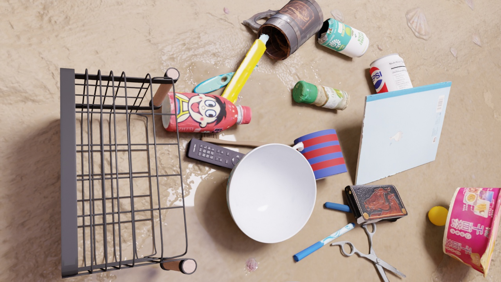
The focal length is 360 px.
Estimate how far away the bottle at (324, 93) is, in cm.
68.6
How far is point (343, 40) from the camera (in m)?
0.719
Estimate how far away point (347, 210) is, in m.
0.666
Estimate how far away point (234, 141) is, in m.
0.597
